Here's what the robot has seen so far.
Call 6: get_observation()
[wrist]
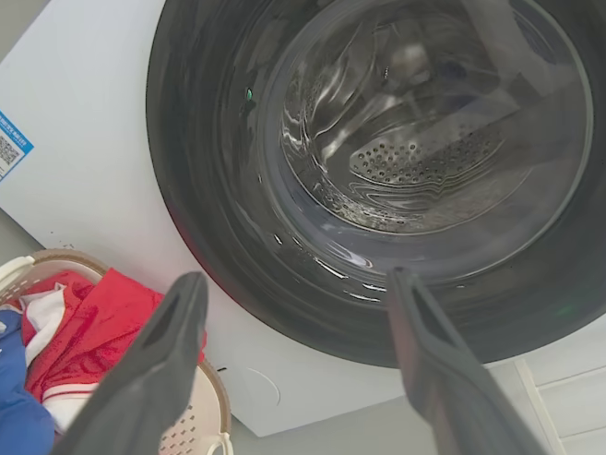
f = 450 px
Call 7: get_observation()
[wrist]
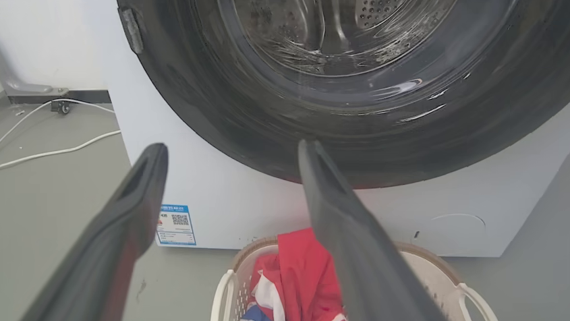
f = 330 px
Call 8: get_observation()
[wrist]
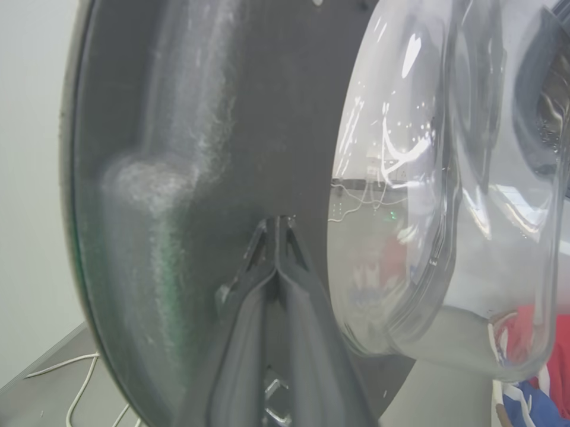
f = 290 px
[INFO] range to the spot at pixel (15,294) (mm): 676
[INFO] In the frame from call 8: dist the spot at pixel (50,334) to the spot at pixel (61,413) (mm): 207
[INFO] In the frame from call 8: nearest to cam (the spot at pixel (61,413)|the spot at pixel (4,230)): spot at pixel (4,230)
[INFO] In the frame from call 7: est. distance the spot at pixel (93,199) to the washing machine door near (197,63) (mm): 560
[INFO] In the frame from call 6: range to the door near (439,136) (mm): 453
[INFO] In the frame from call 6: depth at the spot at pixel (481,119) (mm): 432
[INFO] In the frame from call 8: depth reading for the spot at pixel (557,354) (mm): 410
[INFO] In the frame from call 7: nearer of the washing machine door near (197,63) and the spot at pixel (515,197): washing machine door near (197,63)
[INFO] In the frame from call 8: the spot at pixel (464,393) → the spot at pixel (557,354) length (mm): 177
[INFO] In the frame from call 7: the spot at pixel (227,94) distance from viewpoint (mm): 372
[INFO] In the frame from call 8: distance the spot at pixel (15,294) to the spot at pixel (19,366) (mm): 227
